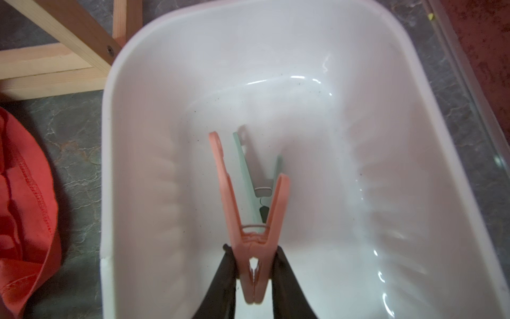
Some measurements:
Query: Q: in the end effector's frame, how should the end effector translate to align with the pink clothespin, in mm?
Result: right: 1 mm; up: 16 mm
